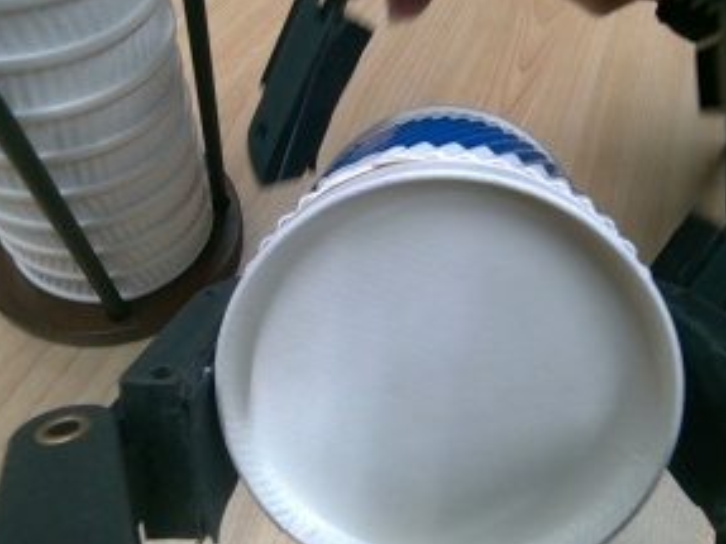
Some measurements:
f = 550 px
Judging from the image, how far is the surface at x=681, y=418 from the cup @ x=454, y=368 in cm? That's roughly 3.5 cm.
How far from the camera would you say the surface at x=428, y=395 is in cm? The camera is 7.5 cm from the surface at x=428, y=395.
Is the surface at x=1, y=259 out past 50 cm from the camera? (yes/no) no
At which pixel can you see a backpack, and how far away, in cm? I can't spot any backpack.
